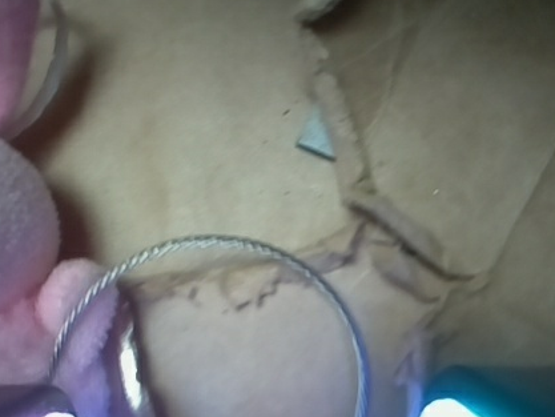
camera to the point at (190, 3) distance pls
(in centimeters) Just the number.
8.8
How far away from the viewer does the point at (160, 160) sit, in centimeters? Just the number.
8.0
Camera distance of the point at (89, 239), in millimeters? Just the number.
77
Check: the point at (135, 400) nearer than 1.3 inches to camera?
No.
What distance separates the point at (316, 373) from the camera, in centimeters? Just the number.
6.9
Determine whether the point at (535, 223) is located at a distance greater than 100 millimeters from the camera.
No.
